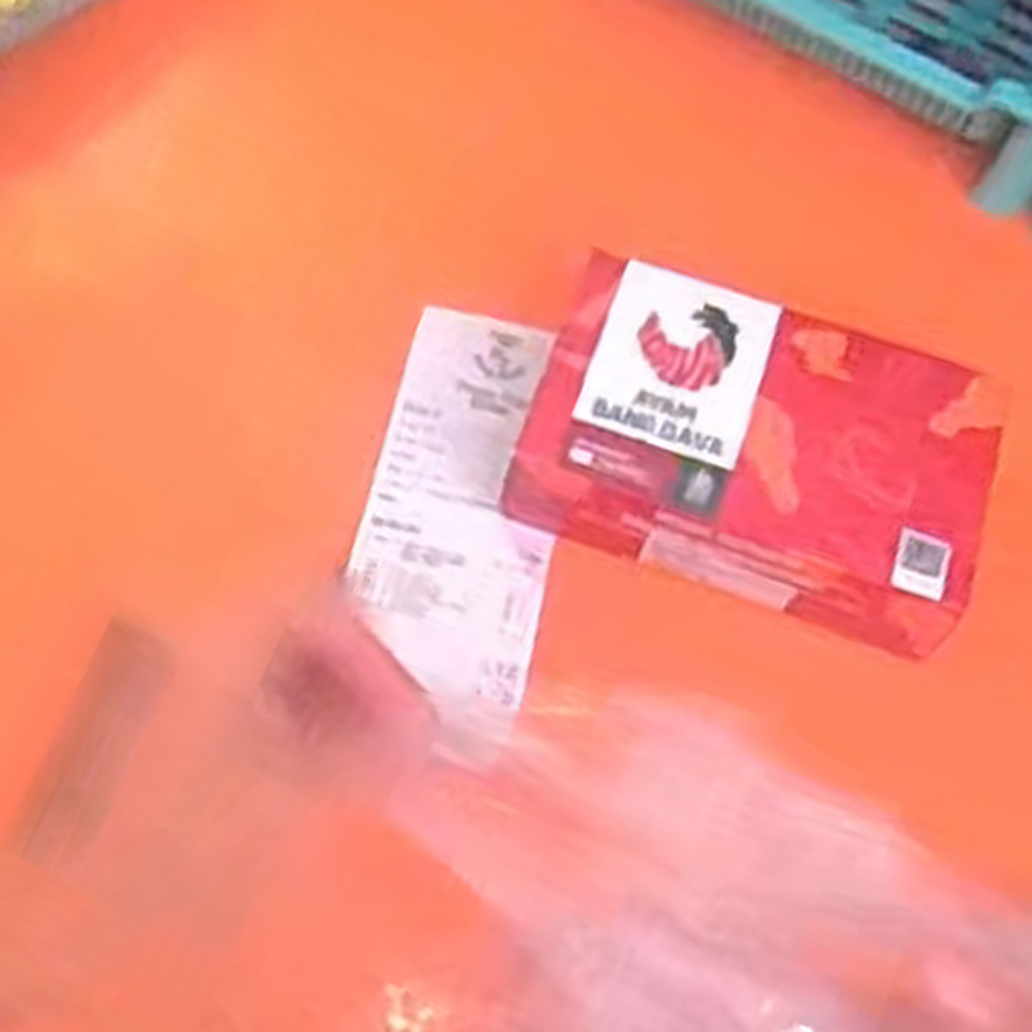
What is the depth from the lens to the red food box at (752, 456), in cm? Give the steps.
Edges: (542, 373), (984, 529)
Physical size parallel to the image plane ≈ 19.0 cm
Apparent size = √((984 − 542)² + (529 − 373)²) = 469 px
Focal length ≈ 1550 px
Distance from the camera = focal length × physical size ÷ apparent size = 1550 × 19.0 ÷ 469 = 62.8 cm
